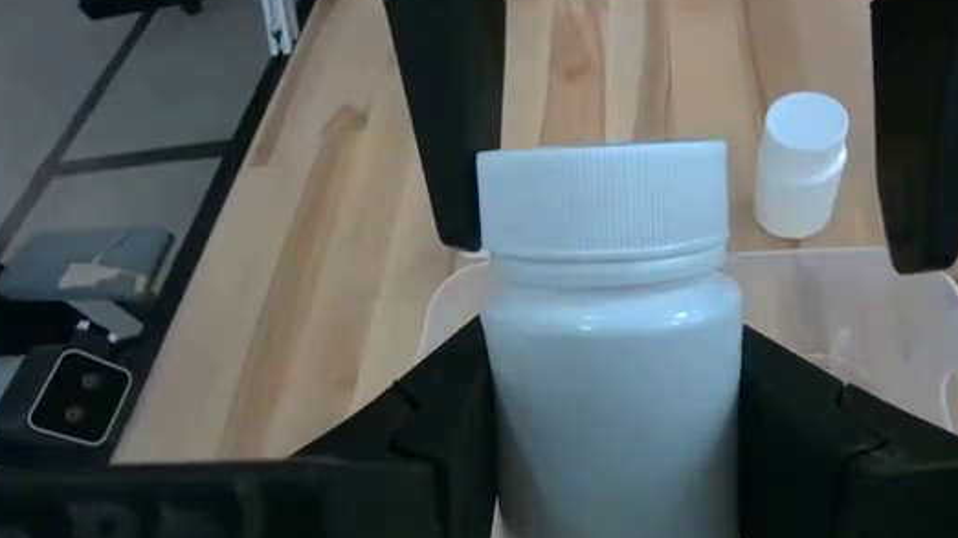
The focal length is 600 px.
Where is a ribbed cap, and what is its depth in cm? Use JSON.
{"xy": [604, 201], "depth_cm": 7.1}
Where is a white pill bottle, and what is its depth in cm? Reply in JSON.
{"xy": [612, 314], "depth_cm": 7.3}
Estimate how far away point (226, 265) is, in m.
0.392
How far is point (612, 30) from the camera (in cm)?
44.0
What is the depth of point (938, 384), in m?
0.262
